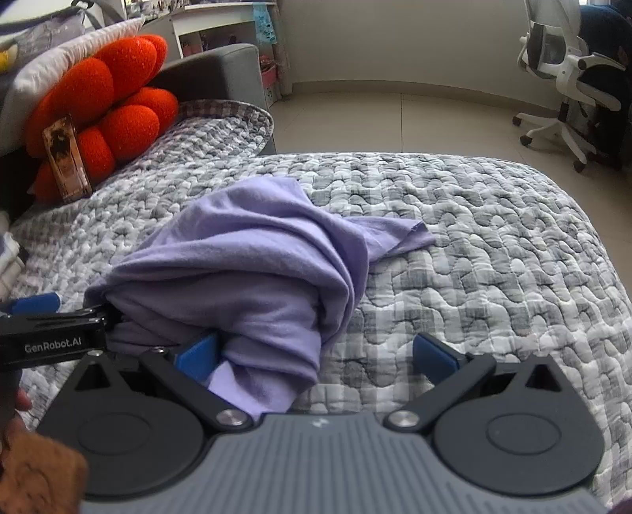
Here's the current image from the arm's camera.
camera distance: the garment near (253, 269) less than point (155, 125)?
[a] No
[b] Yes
[b]
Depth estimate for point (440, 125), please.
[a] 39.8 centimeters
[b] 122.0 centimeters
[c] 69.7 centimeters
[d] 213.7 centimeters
[b]
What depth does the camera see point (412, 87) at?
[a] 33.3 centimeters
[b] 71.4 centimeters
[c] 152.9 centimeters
[c]
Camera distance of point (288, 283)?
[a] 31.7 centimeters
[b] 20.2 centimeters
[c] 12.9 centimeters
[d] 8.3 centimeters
[c]
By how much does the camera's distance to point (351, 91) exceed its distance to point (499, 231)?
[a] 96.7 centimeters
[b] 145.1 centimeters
[b]
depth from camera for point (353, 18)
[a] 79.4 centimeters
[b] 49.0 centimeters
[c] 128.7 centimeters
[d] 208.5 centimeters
[c]
